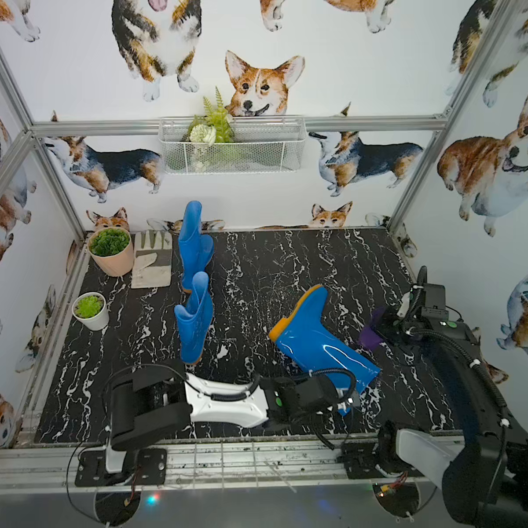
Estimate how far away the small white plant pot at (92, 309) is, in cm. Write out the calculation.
Edge pixels: (81, 321), (104, 297)
Physical span ≈ 9.1 cm
Span in the image = sqrt((104 - 81)^2 + (321 - 297)^2) = 33 px
Focal length ≈ 330 px
Depth = focal length * physical span / span in the image = 330 * 9.1 / 33 = 91.0 cm
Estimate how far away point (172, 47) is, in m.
0.806
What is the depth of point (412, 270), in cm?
117.8
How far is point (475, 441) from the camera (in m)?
0.416
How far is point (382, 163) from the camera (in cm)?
107.5
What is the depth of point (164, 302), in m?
1.043
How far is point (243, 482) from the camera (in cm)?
75.0
